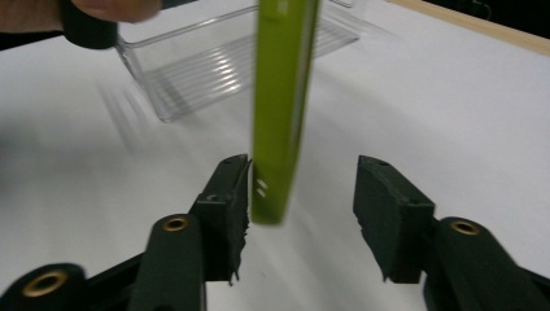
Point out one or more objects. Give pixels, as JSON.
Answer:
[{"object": "clear tray", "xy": [214, 64]}]

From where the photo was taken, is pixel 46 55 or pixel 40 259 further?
pixel 46 55

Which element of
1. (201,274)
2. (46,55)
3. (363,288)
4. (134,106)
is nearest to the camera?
(201,274)

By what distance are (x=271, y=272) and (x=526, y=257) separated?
0.144m

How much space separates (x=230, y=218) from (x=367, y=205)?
45 millimetres

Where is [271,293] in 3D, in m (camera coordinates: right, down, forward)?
(-0.002, 0.075, 0.153)

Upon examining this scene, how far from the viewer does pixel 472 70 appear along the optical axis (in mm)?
285

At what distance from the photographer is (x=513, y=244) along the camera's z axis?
16.4cm

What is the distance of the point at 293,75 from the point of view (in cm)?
11.2

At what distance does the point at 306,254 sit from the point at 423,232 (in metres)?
0.106

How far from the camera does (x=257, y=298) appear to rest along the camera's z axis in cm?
15.1

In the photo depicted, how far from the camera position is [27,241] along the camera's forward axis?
0.595 ft

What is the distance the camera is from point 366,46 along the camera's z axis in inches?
12.91

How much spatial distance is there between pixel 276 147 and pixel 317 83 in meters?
0.195

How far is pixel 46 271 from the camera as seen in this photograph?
56 mm

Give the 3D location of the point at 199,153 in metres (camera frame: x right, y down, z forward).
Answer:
(-0.060, -0.001, 0.226)

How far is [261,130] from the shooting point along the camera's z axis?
105 mm

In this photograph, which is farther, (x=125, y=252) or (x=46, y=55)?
(x=46, y=55)
